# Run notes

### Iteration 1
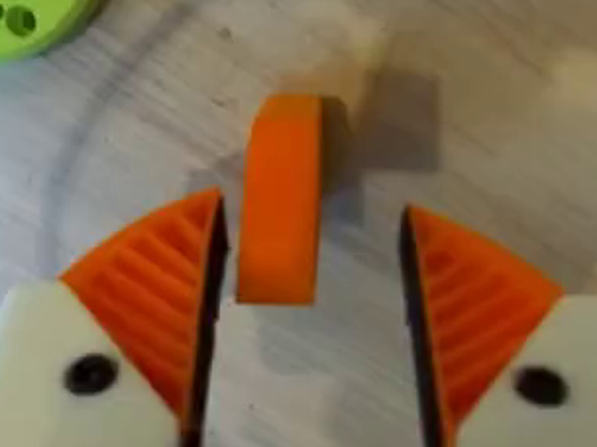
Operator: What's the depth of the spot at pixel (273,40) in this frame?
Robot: 24.5 centimetres

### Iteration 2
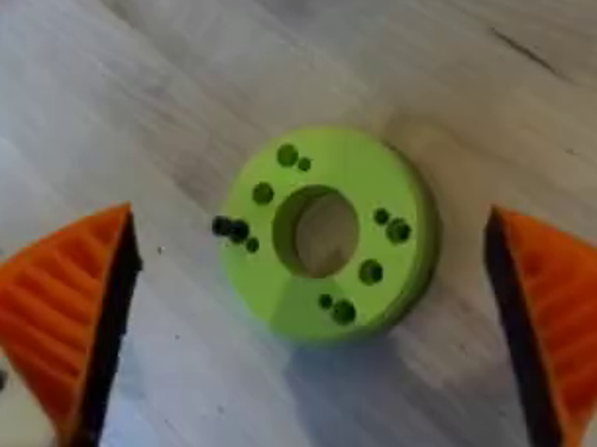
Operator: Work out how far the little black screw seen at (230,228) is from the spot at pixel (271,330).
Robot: 4.6 centimetres
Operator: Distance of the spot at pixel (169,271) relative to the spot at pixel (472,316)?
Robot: 14.0 centimetres
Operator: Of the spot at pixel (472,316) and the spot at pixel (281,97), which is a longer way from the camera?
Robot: the spot at pixel (281,97)

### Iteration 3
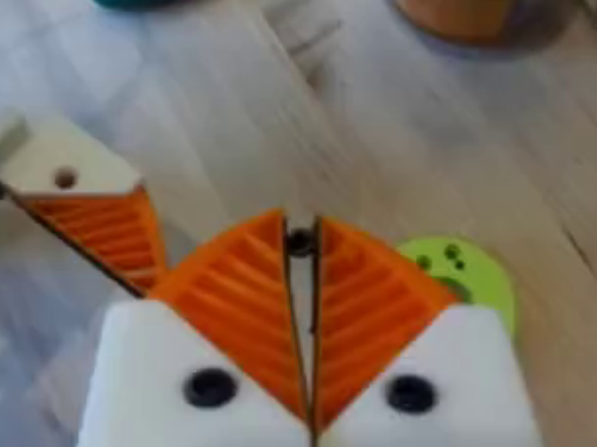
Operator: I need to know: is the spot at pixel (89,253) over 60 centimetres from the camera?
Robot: nope
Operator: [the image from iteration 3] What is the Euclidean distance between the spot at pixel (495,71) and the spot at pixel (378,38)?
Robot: 8.4 centimetres
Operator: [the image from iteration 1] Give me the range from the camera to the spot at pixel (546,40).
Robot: 24.1 centimetres

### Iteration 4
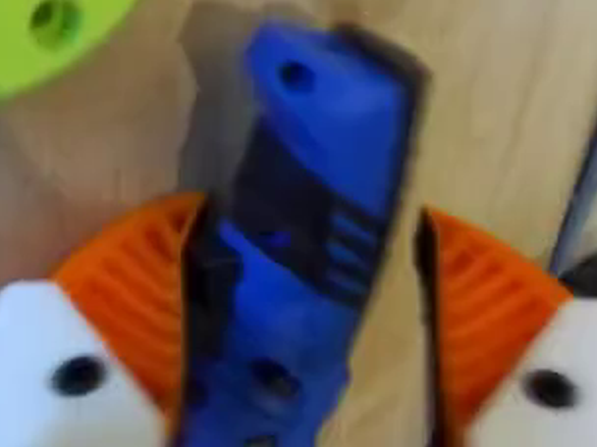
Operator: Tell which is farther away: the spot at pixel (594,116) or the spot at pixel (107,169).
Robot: the spot at pixel (594,116)
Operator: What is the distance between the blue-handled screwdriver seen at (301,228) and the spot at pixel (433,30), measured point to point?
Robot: 10.2 centimetres

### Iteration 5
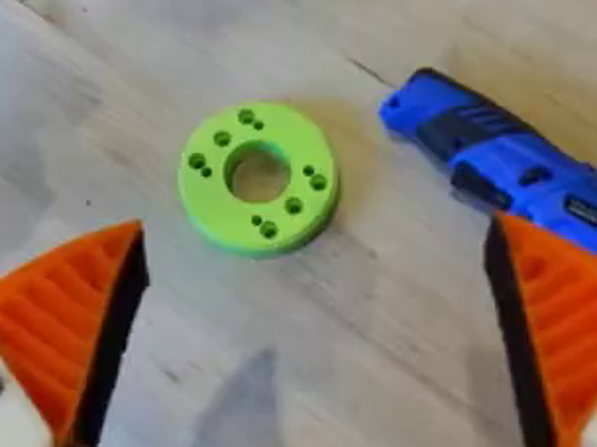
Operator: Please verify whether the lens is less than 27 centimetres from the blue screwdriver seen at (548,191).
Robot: nope
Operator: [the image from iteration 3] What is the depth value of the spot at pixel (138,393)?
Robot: 13.6 centimetres
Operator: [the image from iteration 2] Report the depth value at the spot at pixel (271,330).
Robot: 29.2 centimetres
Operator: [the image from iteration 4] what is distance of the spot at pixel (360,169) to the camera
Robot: 17.0 centimetres
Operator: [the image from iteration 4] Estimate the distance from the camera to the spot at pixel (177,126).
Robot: 18.2 centimetres
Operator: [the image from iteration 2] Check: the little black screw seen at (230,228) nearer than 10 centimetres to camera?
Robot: nope
